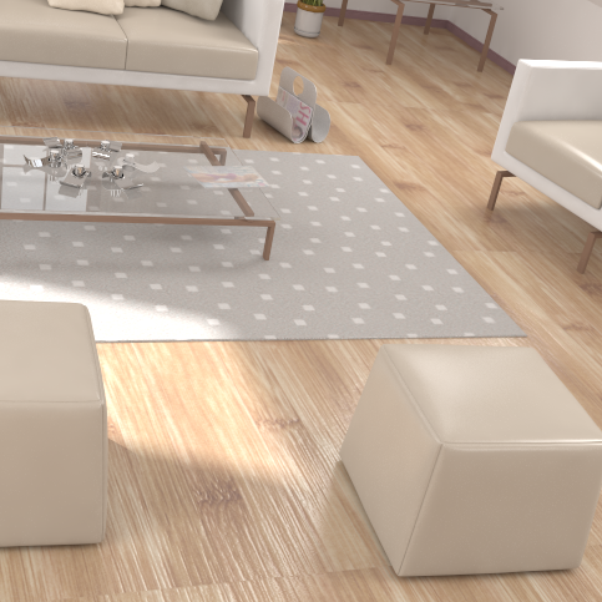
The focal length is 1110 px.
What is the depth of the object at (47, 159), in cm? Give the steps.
Opposite edges: (24, 158), (63, 158)
Physical span ≈ 13.6 cm
Span in pixels = 63 - 24 = 39 px
Distance = focal length * physical span / span in pixels = 1110 * 13.6 / 39 = 387.1 cm
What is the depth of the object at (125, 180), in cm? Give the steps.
Opposite edges: (104, 186), (142, 182)
Physical span ≈ 13.3 cm
Span in pixels = sqrt((142 - 104)^2 + (186 - 182)^2) = 38 px
Distance = focal length * physical span / span in pixels = 1110 * 13.3 / 38 = 388.5 cm
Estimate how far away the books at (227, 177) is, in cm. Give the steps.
Opposite edges: (190, 176), (262, 176)
Physical span ≈ 26.0 cm
Span in pixels = 262 - 190 = 72 px
Distance = focal length * physical span / span in pixels = 1110 * 26.0 / 72 = 400.8 cm
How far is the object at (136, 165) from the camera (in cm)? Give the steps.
Opposite edges: (119, 158), (158, 170)
Physical span ≈ 14.6 cm
Span in pixels = sqrt((158 - 119)^2 + (170 - 158)^2) = 41 px
Distance = focal length * physical span / span in pixels = 1110 * 14.6 / 41 = 395.3 cm
